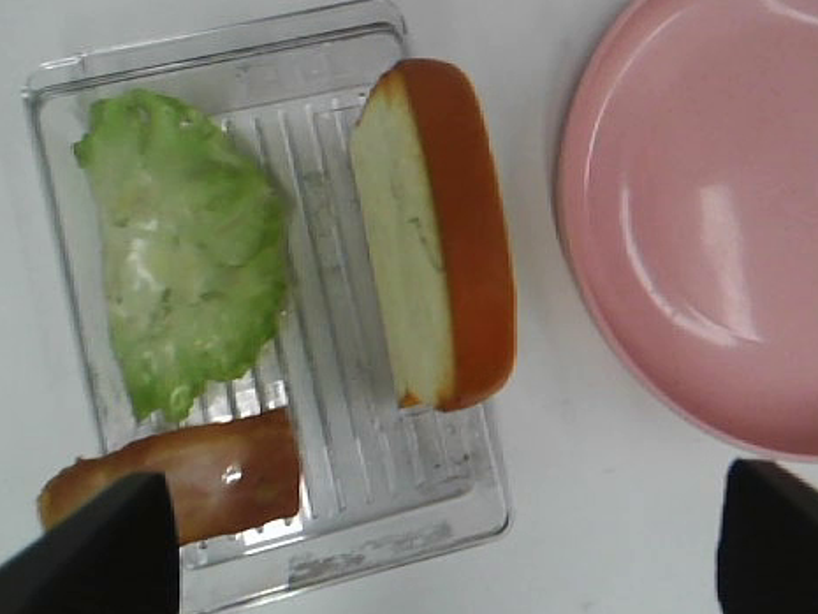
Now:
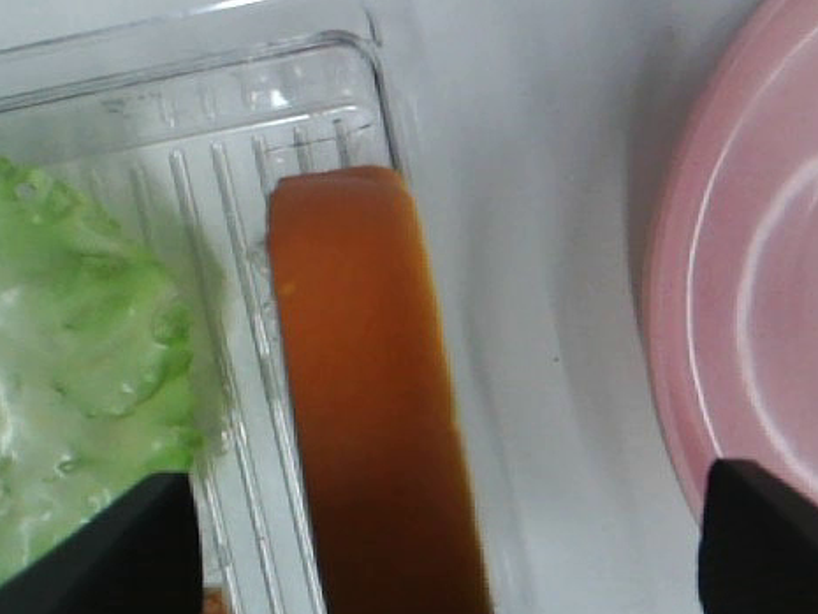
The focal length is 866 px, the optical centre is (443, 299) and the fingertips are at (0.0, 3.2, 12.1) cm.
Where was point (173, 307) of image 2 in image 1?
[269, 199]
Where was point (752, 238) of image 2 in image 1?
[623, 166]
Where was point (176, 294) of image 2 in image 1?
[271, 191]
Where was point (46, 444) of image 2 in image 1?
[192, 282]
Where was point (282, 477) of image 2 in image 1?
[328, 329]
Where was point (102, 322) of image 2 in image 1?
[228, 206]
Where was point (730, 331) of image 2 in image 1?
[615, 221]
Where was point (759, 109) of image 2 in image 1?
[620, 87]
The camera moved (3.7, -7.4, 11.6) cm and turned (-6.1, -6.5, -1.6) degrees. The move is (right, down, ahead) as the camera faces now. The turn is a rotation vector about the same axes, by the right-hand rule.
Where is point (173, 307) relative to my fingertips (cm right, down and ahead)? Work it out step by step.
Match in image 1: (269, 199)
Lens distortion: small
Without the rotation = (269, 199) rotated by (6.1, 6.5, 1.6) degrees = (371, 103)
Parallax in y = 103 - 307 = -204 px
Pixels from centre = 103 - 299 = -196 px
Depth = (focal length × move down - pixels from centre × move ahead) / parallax = (866 × (-7.4) - (-196) × 11.6) / (-204) = (-6408.4 - (-2273.6)) / (-204) = -4134.8 / (-204) = 20.3 cm
Right of the camera = (x - centre x) × depth / focal length = (173 - 443) × 20.3 / 866 = -6.3 cm
Down from the camera = (y - centre y) × depth / focal length = (307 - 299) × 20.3 / 866 = 0.2 cm
From the fingertips = (right, down, depth) - fingertips = (-6.3, 0.2, 20.3) - (0.0, 3.2, 12.1) = (-6.3, -3.0, 8.2) cm
If I closed now, would that point be between the fingertips? no
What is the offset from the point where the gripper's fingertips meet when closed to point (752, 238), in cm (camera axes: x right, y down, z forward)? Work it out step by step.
Match in image 1: (623, 166)
Lens distortion: small
Without the rotation = (623, 166) rotated by (6.1, 6.5, 1.6) degrees = (739, 71)
Parallax in y = 71 - 238 = -167 px
Pixels from centre = 71 - 299 = -228 px
Depth = (focal length × move down - pixels from centre × move ahead) / parallax = (866 × (-7.4) - (-228) × 11.6) / (-167) = (-6408.4 - (-2644.8)) / (-167) = -3763.6 / (-167) = 22.5 cm
Right of the camera = (x - centre x) × depth / focal length = (752 - 443) × 22.5 / 866 = 8.0 cm
Down from the camera = (y - centre y) × depth / focal length = (238 - 299) × 22.5 / 866 = -1.6 cm
From the fingertips = (right, down, depth) - fingertips = (8.0, -1.6, 22.5) - (0.0, 3.2, 12.1) = (8.0, -4.8, 10.4) cm
If I closed now, would that point be between the fingertips? no
